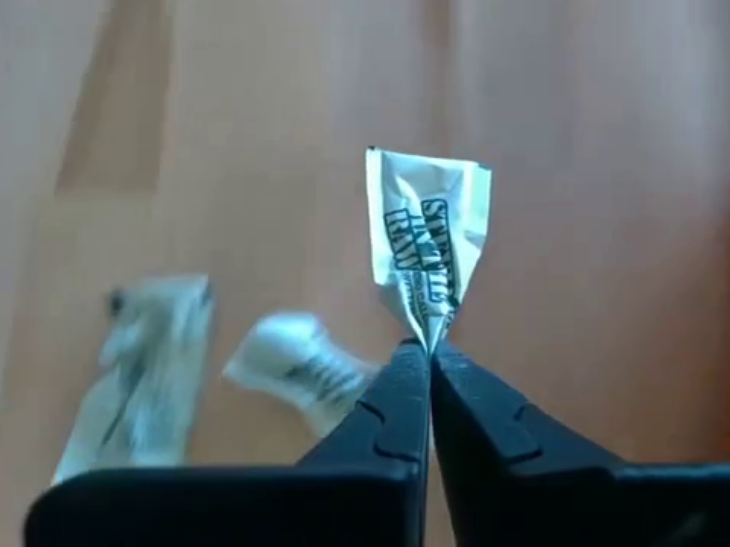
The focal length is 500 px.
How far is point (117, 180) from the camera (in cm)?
15.3
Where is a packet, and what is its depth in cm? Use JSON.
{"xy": [428, 190], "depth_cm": 12.4}
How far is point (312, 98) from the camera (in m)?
0.160
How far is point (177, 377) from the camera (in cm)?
13.5
